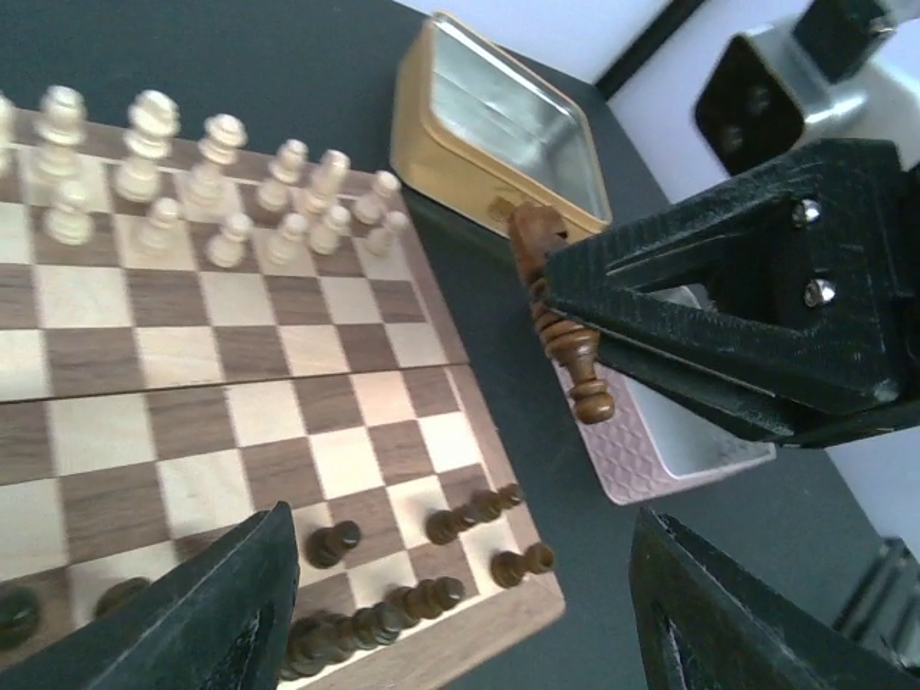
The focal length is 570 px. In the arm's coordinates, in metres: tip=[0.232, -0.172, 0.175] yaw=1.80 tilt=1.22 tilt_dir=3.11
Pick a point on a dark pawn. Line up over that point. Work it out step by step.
Dark pawn: pixel (331, 542)
Spot straight below the gripper: (218, 669)
Error right in the image ≈ 0.024 m
Error up in the image ≈ 0.042 m
Image right, in the arm's axes = (cos(yaw), sin(yaw)) = (cos(1.80), sin(1.80)) = (-0.227, 0.974)
Image up, in the arm's axes = (-sin(yaw), cos(yaw)) = (-0.974, -0.227)
Move = error right × image right + error up × image up = 0.024 × (-0.227, 0.974) + 0.042 × (-0.974, -0.227) = (-0.046, 0.014) m
Target = tip + move = (0.232, -0.172) + (-0.046, 0.014) = (0.186, -0.158) m
Length of the move = √((-0.046)² + 0.014²) = 0.048 m
Lined up before the move (within 0.02 m)? 0.048 ≥ 0.02, so no
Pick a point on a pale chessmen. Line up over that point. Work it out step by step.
Pale chessmen: pixel (151, 114)
Spot straight below the gripper: (218, 669)
Error right in the image ≈ -0.095 m
Error up in the image ≈ 0.180 m
Image right, in the arm's axes = (cos(yaw), sin(yaw)) = (cos(1.80), sin(1.80)) = (-0.227, 0.974)
Image up, in the arm's axes = (-sin(yaw), cos(yaw)) = (-0.974, -0.227)
Move = error right × image right + error up × image up = -0.095 × (-0.227, 0.974) + 0.180 × (-0.974, -0.227) = (-0.154, -0.133) m
Target = tip + move = (0.232, -0.172) + (-0.154, -0.133) = (0.078, -0.305) m
Length of the move = √((-0.154)² + (-0.133)²) = 0.203 m
Lined up before the move (within 0.02 m)? 0.203 ≥ 0.02, so no
